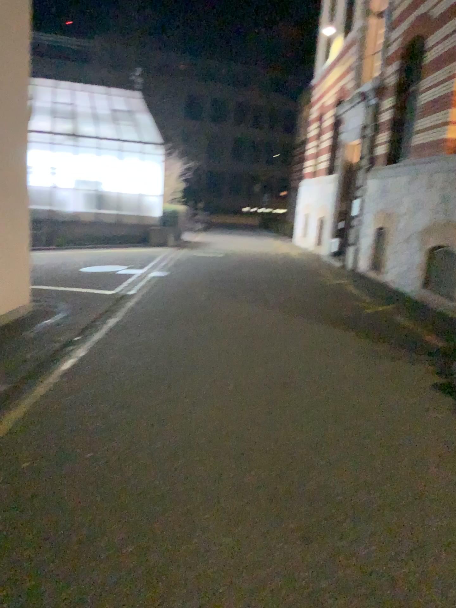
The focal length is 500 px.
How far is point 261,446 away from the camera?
10.4ft

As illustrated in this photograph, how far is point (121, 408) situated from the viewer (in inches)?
144

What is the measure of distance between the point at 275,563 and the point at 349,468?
987mm

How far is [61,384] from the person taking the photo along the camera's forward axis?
4047 millimetres

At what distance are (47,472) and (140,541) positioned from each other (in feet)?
2.66

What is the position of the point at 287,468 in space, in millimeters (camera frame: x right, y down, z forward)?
(351, 992, 2932)

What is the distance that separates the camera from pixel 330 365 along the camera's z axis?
488 centimetres

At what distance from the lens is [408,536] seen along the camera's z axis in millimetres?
2367

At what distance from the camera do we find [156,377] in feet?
14.3

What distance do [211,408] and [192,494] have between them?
3.76ft

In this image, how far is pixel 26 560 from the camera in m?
2.09

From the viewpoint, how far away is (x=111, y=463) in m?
2.88

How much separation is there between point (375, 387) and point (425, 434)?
91cm

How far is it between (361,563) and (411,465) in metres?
1.03

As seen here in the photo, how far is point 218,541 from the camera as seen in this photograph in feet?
7.41

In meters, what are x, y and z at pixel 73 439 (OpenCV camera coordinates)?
(-0.96, 0.89, 3.15)

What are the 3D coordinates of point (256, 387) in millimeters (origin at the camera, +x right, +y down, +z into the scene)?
(247, 754, 4234)
